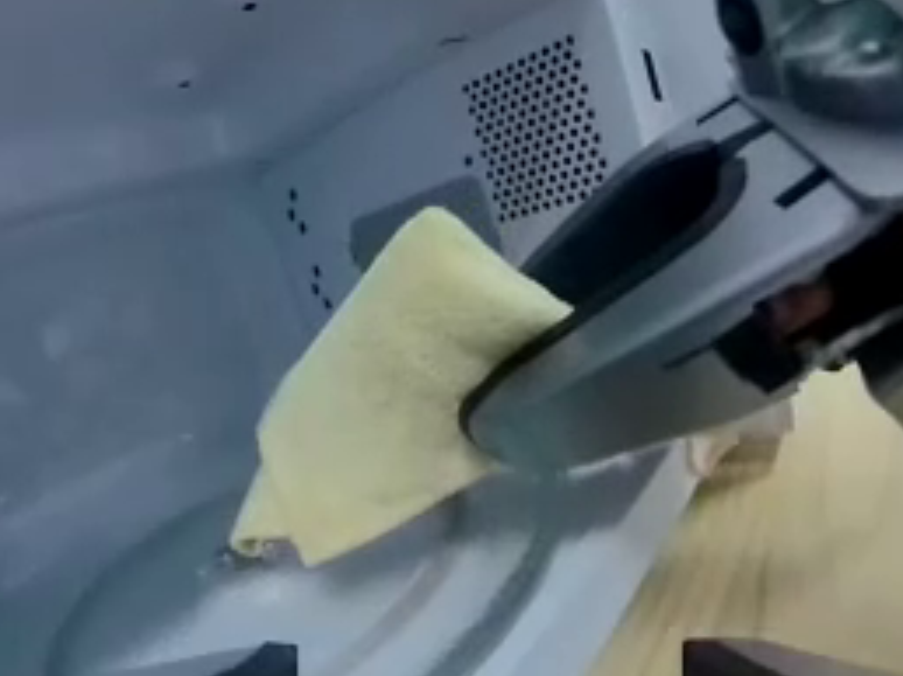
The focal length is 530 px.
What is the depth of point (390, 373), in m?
0.14
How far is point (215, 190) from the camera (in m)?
0.31
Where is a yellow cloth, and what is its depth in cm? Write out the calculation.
Pixel: (365, 443)
Edges: (304, 351), (473, 482)
Apparent span = sqrt((473 - 304)^2 + (482 - 351)^2) = 214 px
Actual span: about 6.1 cm
Distance from the camera = focal length * actual span / apparent span = 530 * 6.1 / 214 = 15.1 cm
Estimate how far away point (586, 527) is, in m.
0.15
